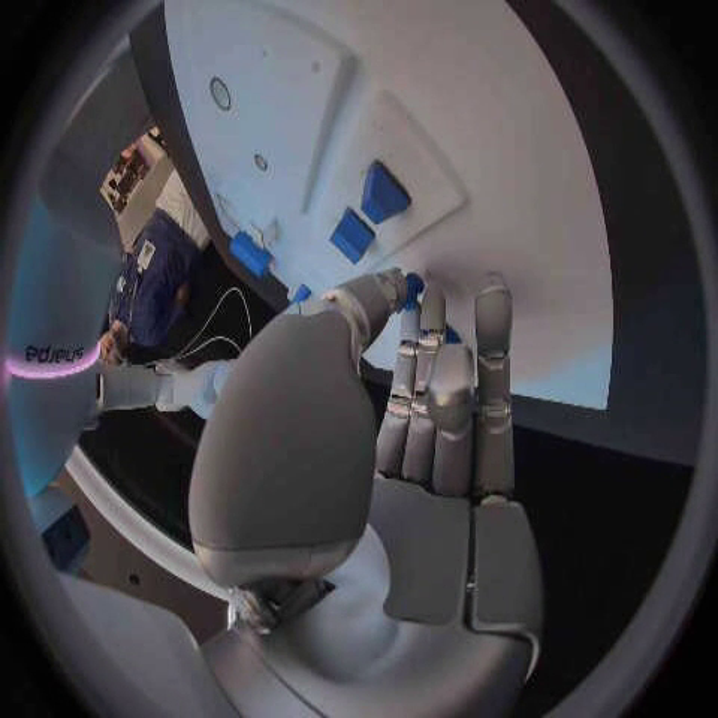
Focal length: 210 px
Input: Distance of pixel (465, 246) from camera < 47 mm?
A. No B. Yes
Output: A
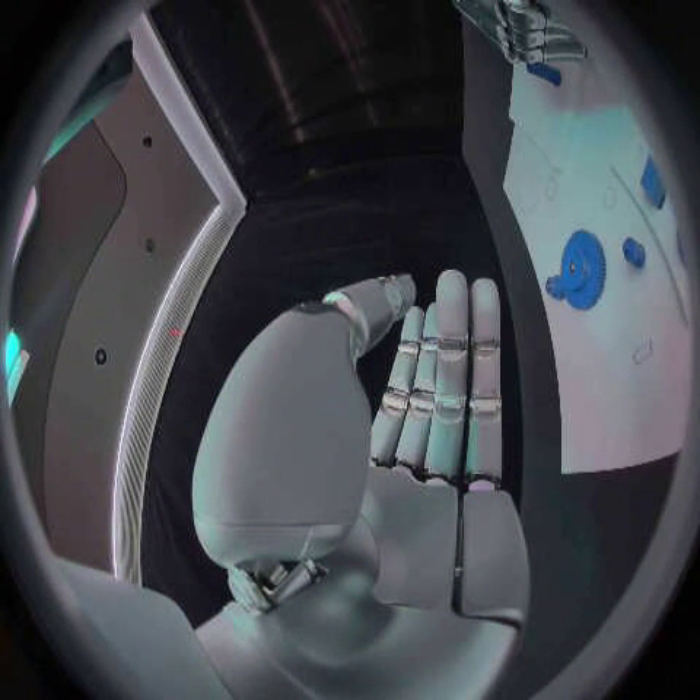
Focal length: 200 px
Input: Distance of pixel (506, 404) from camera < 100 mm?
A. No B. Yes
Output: A
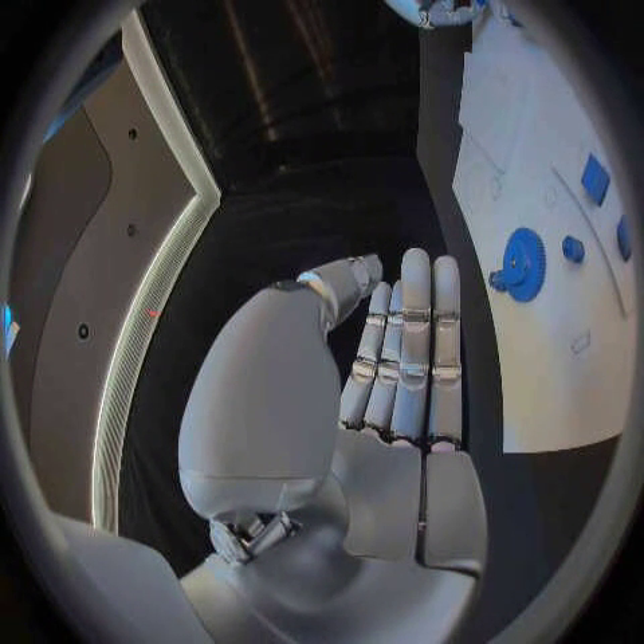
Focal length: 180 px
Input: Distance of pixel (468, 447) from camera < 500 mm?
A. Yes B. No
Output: A
